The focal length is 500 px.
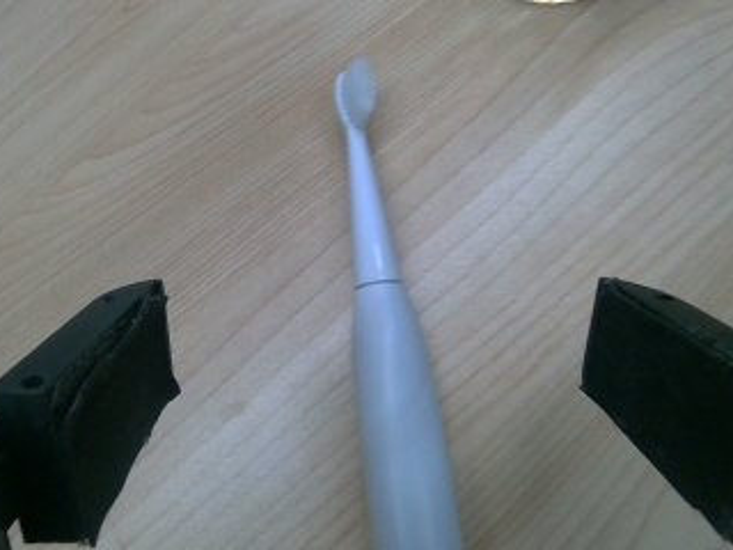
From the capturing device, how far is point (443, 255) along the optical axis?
6.89 inches

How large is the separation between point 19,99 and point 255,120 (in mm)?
117

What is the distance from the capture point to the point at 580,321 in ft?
0.541

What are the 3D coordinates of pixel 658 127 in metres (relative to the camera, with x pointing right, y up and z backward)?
(0.099, 0.050, -0.177)

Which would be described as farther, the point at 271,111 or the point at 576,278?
the point at 271,111

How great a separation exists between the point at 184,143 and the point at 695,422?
0.617ft

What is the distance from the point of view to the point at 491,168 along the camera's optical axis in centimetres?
18.1

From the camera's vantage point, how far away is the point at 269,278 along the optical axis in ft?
0.591

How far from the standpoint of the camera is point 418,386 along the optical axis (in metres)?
0.148

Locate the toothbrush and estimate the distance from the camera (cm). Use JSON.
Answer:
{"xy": [385, 342], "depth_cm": 15.0}

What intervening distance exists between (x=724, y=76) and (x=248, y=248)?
17.5 centimetres

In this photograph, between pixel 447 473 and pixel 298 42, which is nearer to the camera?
pixel 447 473

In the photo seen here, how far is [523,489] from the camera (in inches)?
6.10

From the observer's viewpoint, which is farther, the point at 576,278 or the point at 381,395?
the point at 576,278

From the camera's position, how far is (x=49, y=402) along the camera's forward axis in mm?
57

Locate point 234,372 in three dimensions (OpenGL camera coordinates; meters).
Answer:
(-0.047, -0.035, -0.173)

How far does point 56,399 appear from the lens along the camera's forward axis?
59mm

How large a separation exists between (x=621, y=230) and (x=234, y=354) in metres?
0.138
